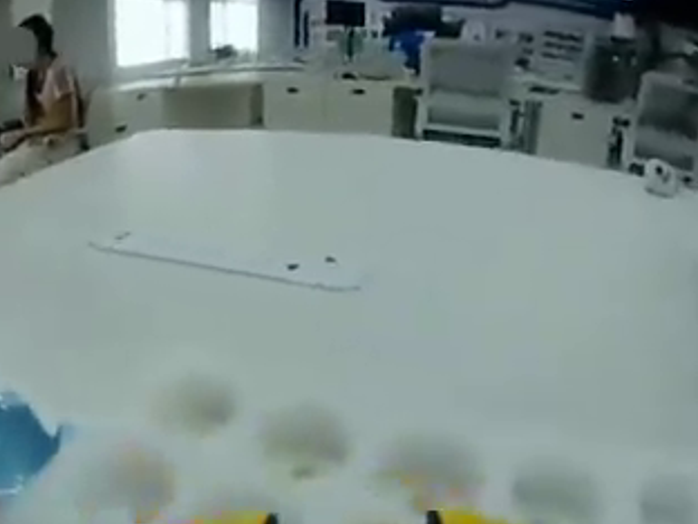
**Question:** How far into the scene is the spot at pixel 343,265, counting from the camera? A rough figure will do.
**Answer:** approximately 385mm

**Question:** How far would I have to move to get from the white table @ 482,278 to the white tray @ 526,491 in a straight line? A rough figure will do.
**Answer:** approximately 232mm

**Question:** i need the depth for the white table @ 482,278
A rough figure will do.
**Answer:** approximately 368mm

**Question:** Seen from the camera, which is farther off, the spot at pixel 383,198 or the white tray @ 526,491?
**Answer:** the spot at pixel 383,198

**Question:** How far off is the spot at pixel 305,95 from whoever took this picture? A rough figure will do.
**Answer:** approximately 2494mm

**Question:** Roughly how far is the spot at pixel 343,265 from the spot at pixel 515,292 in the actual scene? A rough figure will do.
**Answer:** approximately 140mm

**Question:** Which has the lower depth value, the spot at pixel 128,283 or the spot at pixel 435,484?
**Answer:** the spot at pixel 435,484

